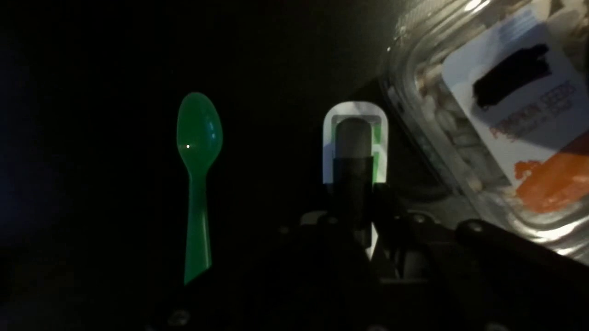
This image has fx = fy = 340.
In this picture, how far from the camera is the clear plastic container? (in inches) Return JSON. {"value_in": 6.1}
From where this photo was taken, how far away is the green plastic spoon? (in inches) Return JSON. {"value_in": 9.2}
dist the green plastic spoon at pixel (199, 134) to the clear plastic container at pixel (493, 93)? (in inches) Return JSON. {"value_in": 7.0}
